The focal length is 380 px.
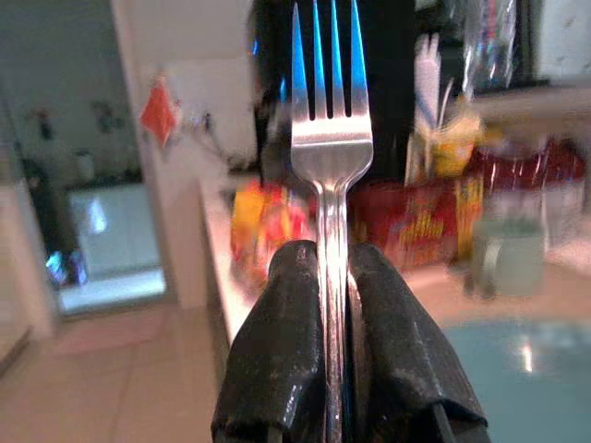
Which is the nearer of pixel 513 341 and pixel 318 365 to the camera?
pixel 318 365

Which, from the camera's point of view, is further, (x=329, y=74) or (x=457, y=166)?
(x=457, y=166)

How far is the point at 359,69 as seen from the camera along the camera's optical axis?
0.126 metres

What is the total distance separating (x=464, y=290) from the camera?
45.3cm

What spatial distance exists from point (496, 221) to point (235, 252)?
1.116 feet

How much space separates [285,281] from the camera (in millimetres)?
74

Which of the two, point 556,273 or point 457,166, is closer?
point 556,273

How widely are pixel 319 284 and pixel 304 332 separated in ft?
0.062

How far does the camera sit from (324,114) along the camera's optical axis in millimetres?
120

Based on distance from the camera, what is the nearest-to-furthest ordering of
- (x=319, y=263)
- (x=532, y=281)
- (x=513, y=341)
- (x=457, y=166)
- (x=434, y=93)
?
1. (x=319, y=263)
2. (x=513, y=341)
3. (x=532, y=281)
4. (x=457, y=166)
5. (x=434, y=93)

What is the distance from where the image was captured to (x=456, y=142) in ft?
2.036

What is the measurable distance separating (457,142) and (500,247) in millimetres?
247

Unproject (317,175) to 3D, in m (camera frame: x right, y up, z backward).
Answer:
(0.005, 0.013, -0.111)

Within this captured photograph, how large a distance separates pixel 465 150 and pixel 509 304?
27.6cm

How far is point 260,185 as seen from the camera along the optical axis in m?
0.509

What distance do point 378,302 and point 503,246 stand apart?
42.3cm

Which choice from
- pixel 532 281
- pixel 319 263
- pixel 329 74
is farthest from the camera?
pixel 532 281

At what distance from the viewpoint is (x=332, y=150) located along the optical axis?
0.375 ft

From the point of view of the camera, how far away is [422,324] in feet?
0.211

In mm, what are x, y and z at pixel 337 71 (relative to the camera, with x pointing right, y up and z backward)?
(13, 50, -128)

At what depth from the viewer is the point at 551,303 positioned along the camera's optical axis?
408 millimetres

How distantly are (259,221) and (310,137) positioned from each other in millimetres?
348

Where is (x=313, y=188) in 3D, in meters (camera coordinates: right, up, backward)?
(0.004, 0.009, -0.111)
